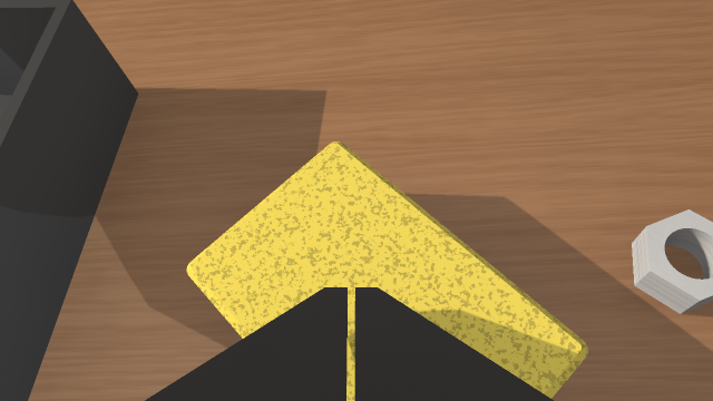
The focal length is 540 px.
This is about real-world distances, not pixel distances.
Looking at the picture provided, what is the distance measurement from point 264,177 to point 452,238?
3.38 inches

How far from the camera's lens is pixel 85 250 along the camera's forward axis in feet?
0.651

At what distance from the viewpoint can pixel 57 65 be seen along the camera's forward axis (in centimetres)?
18.2

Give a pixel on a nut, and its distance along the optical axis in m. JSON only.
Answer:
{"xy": [658, 270], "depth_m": 0.160}

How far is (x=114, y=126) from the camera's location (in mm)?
215

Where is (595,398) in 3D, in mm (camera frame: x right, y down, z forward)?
(70, 58, 158)

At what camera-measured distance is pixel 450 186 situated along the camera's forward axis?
7.71 inches

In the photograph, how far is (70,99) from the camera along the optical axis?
0.620 ft

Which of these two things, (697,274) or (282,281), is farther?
(697,274)

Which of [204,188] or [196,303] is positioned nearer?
[196,303]

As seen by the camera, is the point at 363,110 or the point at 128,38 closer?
the point at 363,110

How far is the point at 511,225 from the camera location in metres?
0.186

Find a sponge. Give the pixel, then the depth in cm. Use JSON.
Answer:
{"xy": [387, 251], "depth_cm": 14.9}

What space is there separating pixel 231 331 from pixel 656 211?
149 millimetres

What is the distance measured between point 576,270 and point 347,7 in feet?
0.492

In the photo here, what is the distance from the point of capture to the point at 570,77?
213 mm

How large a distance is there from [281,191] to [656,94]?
14.9cm

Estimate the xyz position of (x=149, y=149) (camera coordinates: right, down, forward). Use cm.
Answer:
(-8.3, -2.0, 21.7)

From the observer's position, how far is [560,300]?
6.79 inches
